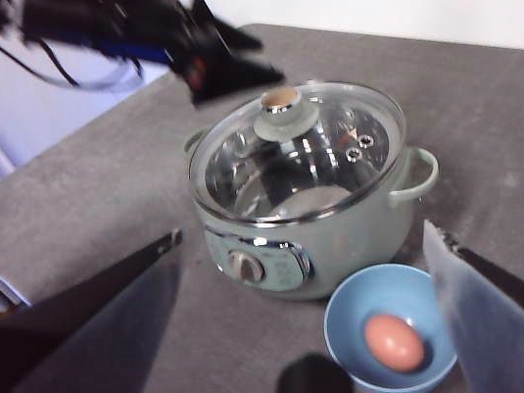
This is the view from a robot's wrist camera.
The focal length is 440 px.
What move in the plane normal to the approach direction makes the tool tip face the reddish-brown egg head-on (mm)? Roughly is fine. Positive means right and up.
(77, -221)
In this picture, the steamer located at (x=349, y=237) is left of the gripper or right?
right
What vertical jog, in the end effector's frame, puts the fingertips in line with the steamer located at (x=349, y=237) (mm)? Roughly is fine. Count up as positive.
-146
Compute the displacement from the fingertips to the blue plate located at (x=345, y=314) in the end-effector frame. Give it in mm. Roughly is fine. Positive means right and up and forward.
(35, -219, 221)
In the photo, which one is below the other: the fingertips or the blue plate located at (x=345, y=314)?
the blue plate located at (x=345, y=314)
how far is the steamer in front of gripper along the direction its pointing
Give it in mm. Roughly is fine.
239
